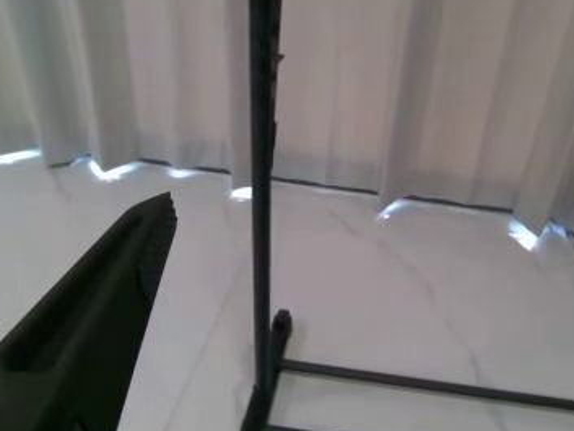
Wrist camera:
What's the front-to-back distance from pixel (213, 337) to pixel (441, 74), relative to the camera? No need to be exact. 257 millimeters.
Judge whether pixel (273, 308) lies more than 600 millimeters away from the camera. Yes.
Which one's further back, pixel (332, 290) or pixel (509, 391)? Pixel (332, 290).
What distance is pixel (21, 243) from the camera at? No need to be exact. 1254 millimeters.
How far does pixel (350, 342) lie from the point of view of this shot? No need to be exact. 1037 millimeters.
